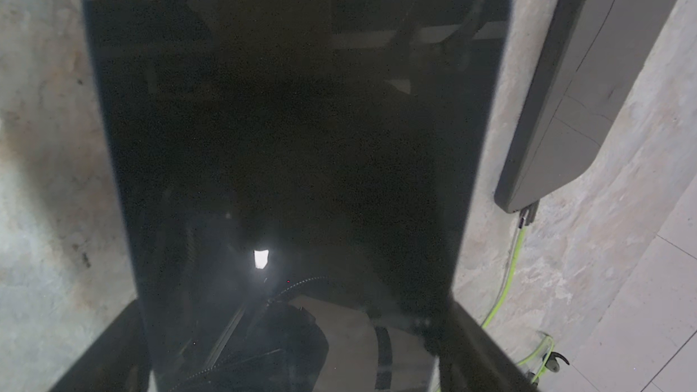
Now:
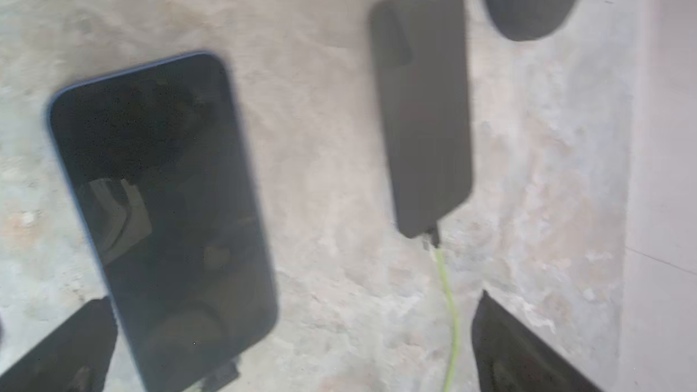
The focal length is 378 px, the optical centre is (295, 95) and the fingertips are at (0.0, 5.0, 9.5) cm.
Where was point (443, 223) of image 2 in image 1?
[543, 199]
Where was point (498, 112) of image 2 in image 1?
[649, 74]
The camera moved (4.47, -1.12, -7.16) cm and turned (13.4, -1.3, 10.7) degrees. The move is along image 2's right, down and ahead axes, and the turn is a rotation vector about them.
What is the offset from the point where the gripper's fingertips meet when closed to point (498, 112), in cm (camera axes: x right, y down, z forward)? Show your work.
In image 1: (649, 74)
Lens distortion: small
Corrected for the turn = (649, 74) rotated by (-13.4, 1.3, -10.7) degrees = (661, 95)
Parallax in x = 661 - 498 = 163 px
Pixels from centre = 661 - 295 = 366 px
Depth = (focal length * move right - pixels from centre * move ahead) / parallax = (378 * 4.47 - 366 * (-7.16)) / 163 = (1689.66 - (-2620.56)) / 163 = 4310.22 / 163 = 26.4 cm
Right of the camera = (x - centre x) * depth / focal length = (498 - 295) * 26.4 / 378 = 14.2 cm
Down from the camera = (y - centre y) * depth / focal length = (112 - 95) * 26.4 / 378 = 1.2 cm
Offset = (right, down, depth) - fingertips = (14.2, 1.2, 26.4) - (0.0, 5.0, 9.5) = (14.2, -3.8, 16.9) cm
Between the fingers? no
